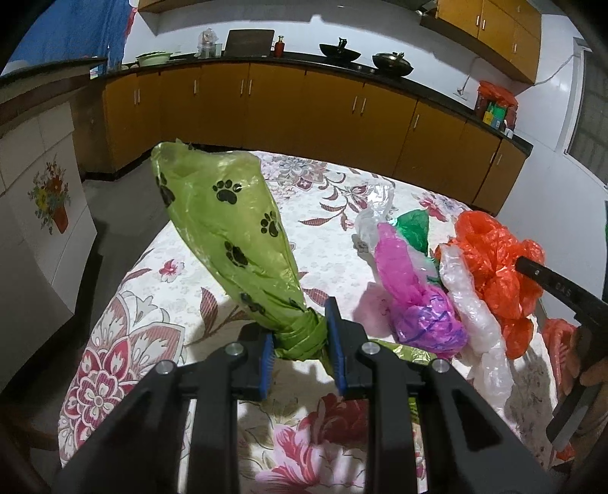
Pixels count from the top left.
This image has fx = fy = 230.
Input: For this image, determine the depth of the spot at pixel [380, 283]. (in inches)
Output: 9.1 in.
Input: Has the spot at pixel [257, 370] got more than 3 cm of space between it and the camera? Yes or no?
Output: Yes.
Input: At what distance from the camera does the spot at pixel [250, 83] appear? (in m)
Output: 1.239 m.
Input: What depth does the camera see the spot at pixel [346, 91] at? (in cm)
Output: 122.4 cm.
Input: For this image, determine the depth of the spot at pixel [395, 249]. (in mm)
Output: 150 mm.
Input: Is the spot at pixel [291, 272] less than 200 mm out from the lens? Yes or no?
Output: Yes.
